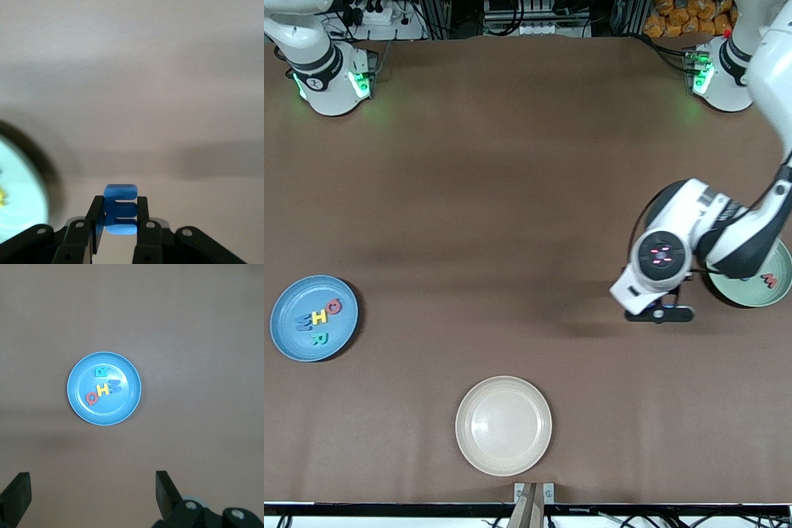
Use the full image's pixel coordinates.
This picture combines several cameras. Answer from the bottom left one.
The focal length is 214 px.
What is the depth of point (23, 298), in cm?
57.3
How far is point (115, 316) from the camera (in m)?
0.586
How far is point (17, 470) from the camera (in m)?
0.598
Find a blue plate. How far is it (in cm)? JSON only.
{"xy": [79, 404], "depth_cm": 58.2}
